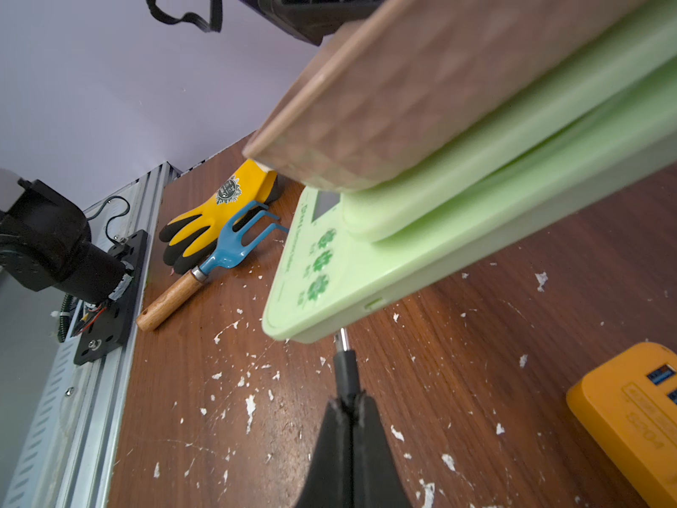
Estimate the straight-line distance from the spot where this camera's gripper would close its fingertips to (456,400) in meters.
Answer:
0.130

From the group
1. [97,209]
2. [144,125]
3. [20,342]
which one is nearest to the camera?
[20,342]

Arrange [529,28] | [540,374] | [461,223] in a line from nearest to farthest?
[529,28] < [461,223] < [540,374]

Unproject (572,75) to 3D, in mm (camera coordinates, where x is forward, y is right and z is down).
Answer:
(61, 51, -36)

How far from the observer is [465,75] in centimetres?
5.9

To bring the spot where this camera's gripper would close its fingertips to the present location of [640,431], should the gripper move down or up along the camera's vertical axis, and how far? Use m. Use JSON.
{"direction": "down", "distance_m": 0.027}

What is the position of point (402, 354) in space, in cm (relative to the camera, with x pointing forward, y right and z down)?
(22.1, 5.0, 7.3)

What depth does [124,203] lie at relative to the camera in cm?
59.8

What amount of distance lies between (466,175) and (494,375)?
167 millimetres

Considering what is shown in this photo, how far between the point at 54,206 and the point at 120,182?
365 millimetres

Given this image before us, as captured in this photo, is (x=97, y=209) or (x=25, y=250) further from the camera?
(x=97, y=209)

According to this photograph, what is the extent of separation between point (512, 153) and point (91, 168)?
2.645ft

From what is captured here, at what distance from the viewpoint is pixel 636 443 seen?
0.421ft

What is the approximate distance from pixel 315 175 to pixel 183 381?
0.967 feet

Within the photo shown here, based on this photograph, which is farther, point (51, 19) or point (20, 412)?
point (51, 19)

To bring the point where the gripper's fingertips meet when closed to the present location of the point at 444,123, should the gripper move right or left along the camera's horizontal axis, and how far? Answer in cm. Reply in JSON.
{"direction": "right", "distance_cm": 2.3}

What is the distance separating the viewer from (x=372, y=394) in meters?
0.213

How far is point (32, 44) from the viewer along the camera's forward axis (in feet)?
1.560

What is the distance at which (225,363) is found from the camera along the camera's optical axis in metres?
0.281

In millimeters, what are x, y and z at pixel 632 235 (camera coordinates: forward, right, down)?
(206, 217, -13)

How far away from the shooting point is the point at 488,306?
0.217 m

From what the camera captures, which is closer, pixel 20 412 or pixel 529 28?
pixel 529 28

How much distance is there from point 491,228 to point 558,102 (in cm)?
2.9

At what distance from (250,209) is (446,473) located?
0.328 metres

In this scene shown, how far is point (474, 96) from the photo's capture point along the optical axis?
6.3 cm

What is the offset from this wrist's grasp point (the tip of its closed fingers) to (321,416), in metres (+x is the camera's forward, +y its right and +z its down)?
(0.123, -0.015, 0.065)

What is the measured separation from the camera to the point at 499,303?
215mm
